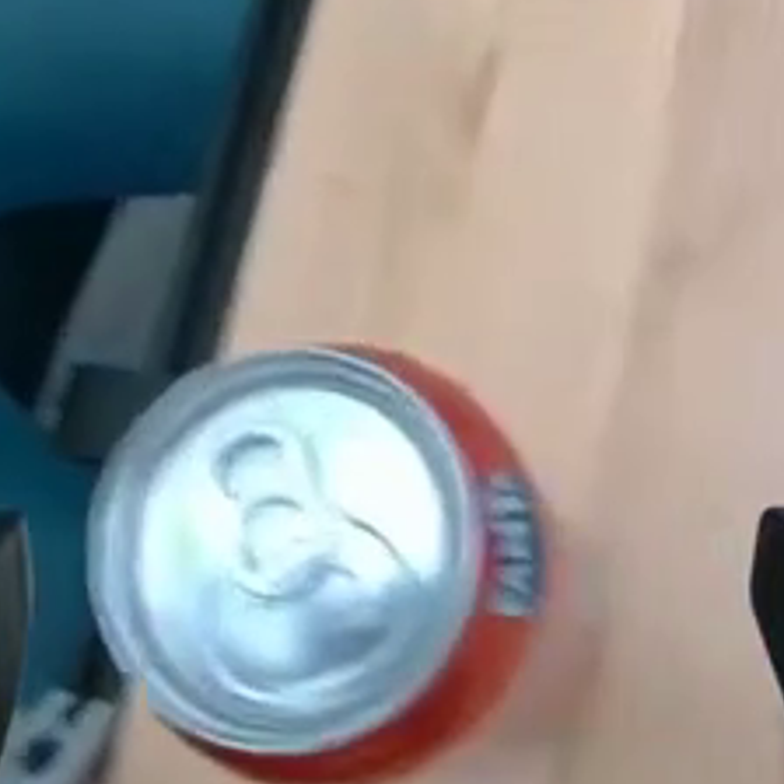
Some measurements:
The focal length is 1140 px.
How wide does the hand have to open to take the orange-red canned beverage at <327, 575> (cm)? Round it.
6

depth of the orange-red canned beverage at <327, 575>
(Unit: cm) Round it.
14

